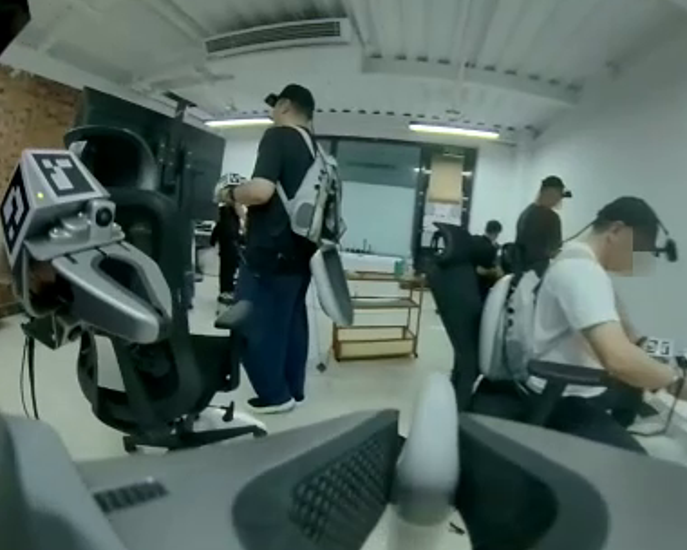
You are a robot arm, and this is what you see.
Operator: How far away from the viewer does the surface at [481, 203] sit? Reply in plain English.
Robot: The surface at [481, 203] lies at roughly 4026 mm from the camera.
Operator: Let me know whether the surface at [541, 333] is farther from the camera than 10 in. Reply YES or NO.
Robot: YES
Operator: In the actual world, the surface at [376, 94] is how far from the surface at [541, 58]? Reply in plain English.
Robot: distance from the surface at [376, 94] to the surface at [541, 58] is roughly 2258 mm
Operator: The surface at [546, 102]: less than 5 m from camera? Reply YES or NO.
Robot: YES
